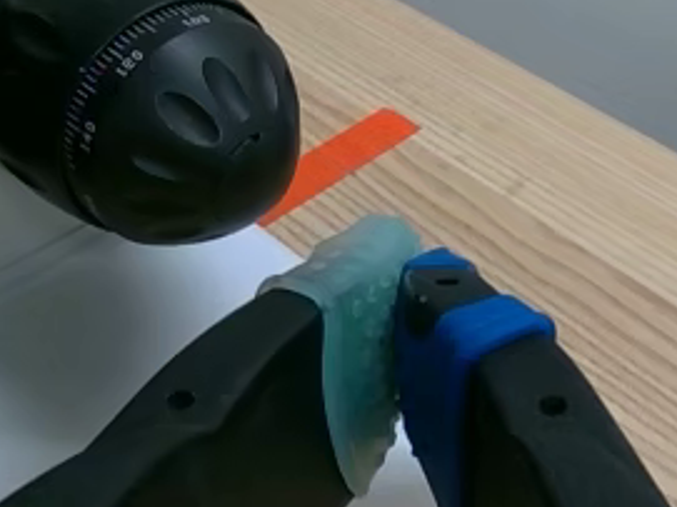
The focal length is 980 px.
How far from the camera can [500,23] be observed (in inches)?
44.52

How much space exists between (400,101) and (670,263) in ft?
0.454

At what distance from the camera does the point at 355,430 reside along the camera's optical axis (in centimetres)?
12.1

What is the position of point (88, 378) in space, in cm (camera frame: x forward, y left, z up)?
(23.7, 5.7, -2.9)

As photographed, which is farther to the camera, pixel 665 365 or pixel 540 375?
pixel 665 365

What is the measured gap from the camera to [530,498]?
8.0cm

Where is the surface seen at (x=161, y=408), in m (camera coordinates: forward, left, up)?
(0.092, 0.016, -0.014)

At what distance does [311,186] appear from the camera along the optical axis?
0.380 metres

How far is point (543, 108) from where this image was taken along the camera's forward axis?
0.420m

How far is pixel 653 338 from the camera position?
32.2 centimetres

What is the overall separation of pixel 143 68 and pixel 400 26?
0.300 m

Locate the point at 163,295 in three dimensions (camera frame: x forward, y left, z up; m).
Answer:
(0.252, 0.042, -0.011)

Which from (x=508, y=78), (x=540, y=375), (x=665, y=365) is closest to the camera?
(x=540, y=375)

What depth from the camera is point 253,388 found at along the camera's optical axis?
0.096 meters

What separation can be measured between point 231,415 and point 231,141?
99 mm

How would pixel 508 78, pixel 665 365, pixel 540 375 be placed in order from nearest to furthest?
pixel 540 375 → pixel 665 365 → pixel 508 78

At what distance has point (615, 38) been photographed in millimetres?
1145

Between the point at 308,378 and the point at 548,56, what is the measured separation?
3.655 feet

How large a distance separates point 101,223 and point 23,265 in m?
0.057

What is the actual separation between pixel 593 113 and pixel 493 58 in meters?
0.057

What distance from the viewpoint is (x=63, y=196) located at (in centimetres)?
19.6
